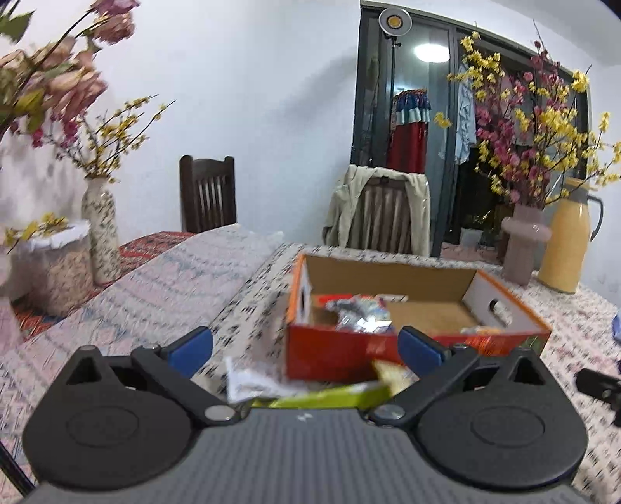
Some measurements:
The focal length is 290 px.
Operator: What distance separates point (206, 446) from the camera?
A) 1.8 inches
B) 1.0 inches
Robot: A) 1.8 inches
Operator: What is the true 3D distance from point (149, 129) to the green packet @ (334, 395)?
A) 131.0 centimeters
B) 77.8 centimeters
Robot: B) 77.8 centimeters
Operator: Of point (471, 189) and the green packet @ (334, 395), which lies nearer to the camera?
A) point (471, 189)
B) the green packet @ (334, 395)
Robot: B) the green packet @ (334, 395)
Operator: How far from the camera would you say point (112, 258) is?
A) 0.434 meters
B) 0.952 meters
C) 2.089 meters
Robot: A) 0.434 meters
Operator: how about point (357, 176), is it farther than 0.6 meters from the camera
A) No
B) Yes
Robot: B) Yes
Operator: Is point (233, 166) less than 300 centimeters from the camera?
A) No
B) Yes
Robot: B) Yes
